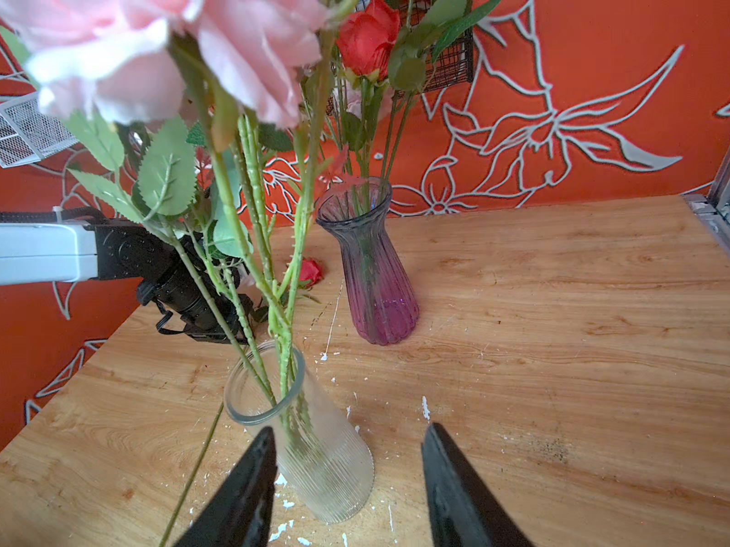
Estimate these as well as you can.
Input: To point directly at the red rose at (x=369, y=29), which way does the arm need to shift in the wrist camera view, upward or downward? Answer in a sentence.
Output: To aim directly at the red rose at (x=369, y=29), the end effector must shift, in its own camera frame, up.
Input: Please say if the red rose at (x=369, y=29) is on the left or right of the tool. Answer in a sentence.
Output: Relative to the gripper, the red rose at (x=369, y=29) is on the right.
Input: How much approach distance remains between the fingertips and the red rose at (x=369, y=29)? Answer in a sentence.
Output: For the fingertips to be even with the red rose at (x=369, y=29), the arm must advance 26.6 centimeters.
Input: What direction, left or right, puts the gripper in line with the purple vase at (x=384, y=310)? Answer in a sentence.
Output: In this image, the purple vase sits on the gripper's right.
Input: Depth estimate for the purple vase, please. Tell me briefly.
Output: The depth of the purple vase is 43.2 centimeters.
